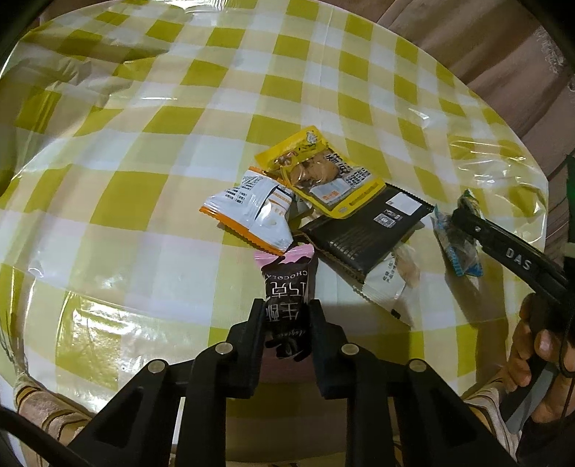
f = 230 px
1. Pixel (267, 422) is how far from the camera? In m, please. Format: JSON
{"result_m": 0.099}
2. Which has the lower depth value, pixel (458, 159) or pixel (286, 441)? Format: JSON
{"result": "pixel (286, 441)"}
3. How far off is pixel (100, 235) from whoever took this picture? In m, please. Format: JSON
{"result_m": 0.124}
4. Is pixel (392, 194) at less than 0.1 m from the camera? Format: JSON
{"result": false}
